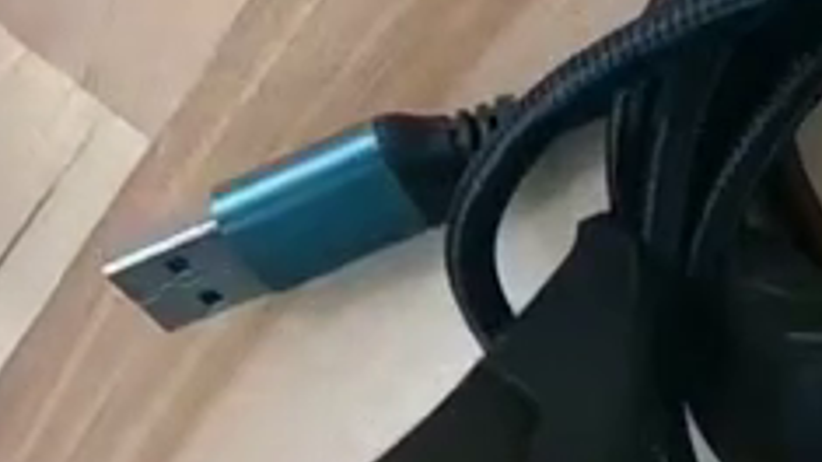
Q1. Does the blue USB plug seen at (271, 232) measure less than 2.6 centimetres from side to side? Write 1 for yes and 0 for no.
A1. 1

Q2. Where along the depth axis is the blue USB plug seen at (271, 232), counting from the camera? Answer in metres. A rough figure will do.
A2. 0.11 metres

